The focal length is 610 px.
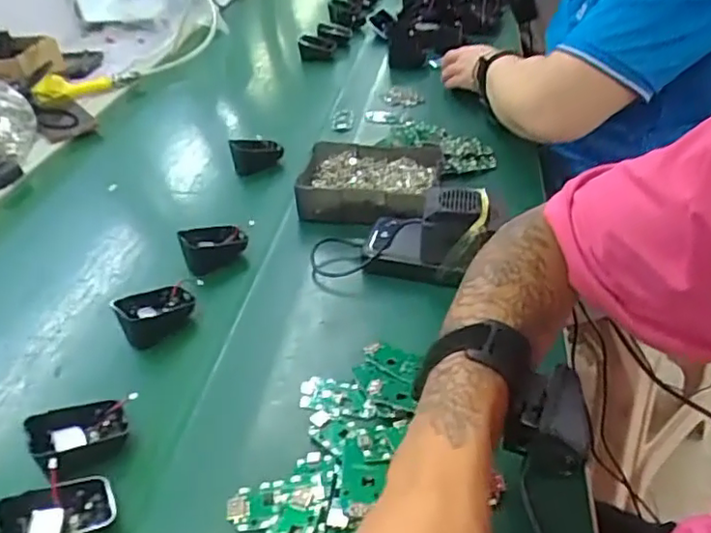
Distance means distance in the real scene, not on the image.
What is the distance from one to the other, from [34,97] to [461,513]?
1081 mm

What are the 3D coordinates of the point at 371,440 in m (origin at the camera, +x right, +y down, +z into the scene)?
(0.011, 0.125, 0.440)

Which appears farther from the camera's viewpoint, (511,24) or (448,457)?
(511,24)

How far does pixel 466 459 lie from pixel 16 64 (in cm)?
109.5

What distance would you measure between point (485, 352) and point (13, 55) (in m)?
1.074

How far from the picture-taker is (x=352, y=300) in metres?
0.591

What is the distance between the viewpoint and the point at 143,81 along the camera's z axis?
44.06 inches

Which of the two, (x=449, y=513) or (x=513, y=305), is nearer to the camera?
(x=449, y=513)

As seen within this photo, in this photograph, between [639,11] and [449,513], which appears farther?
[639,11]

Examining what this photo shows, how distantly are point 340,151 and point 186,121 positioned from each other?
0.613 m

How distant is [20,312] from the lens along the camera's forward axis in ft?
2.832

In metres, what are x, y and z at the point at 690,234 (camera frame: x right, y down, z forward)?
(0.172, -0.017, 0.316)

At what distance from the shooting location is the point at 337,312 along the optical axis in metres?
0.580

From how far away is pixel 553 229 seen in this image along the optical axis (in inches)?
15.87

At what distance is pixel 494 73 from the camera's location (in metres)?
0.789

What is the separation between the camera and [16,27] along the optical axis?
1.495 m

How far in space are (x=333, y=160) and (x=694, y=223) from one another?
0.493 meters

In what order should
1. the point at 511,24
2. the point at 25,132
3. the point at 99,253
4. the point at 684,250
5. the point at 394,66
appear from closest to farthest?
the point at 684,250
the point at 99,253
the point at 25,132
the point at 394,66
the point at 511,24

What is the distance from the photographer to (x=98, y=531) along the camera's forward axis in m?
0.399

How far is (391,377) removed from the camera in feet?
1.626

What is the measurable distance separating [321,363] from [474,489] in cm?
26.6

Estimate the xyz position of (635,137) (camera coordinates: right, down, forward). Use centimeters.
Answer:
(35.5, -16.4, 77.8)

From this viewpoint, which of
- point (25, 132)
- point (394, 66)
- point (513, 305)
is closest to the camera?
point (513, 305)
